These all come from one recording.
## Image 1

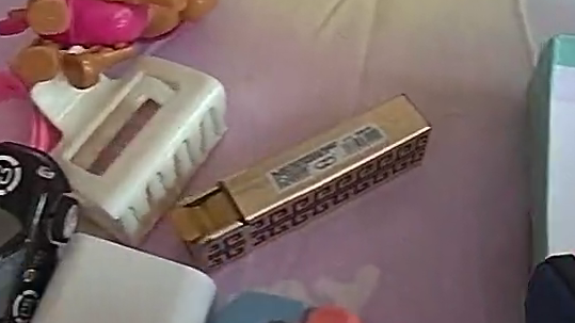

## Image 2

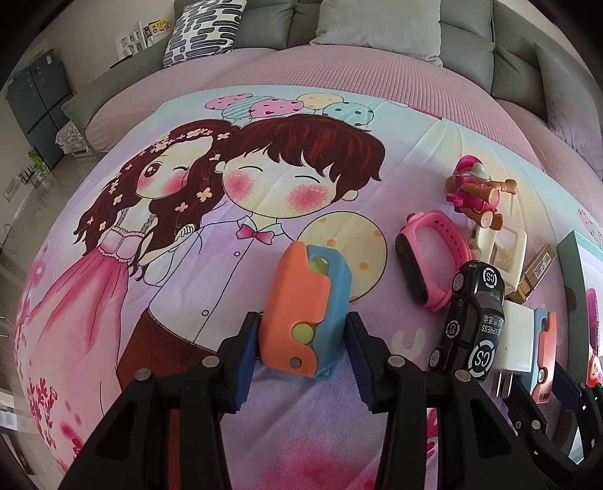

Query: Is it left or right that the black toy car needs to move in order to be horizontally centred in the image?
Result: Left
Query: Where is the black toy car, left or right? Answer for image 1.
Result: Left
